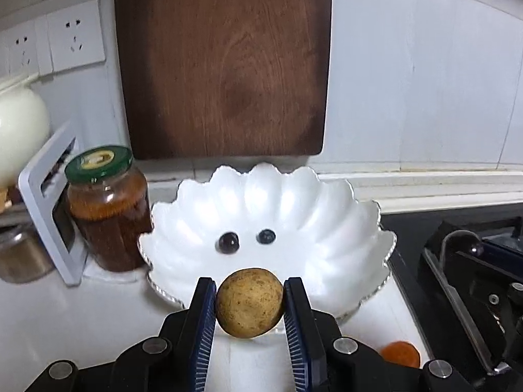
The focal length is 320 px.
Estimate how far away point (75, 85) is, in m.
0.385
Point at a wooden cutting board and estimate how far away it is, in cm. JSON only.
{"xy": [222, 20], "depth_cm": 33.1}
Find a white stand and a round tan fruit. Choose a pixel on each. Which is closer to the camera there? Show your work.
White stand: at (47, 206), depth ≈ 29.7 cm
Round tan fruit: at (249, 305), depth ≈ 10.6 cm
Comparison: 10.6 < 29.7
Closer to the camera: round tan fruit
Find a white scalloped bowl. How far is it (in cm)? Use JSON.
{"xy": [336, 232], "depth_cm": 41.2}
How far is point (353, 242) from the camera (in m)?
0.382
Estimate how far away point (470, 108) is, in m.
0.430
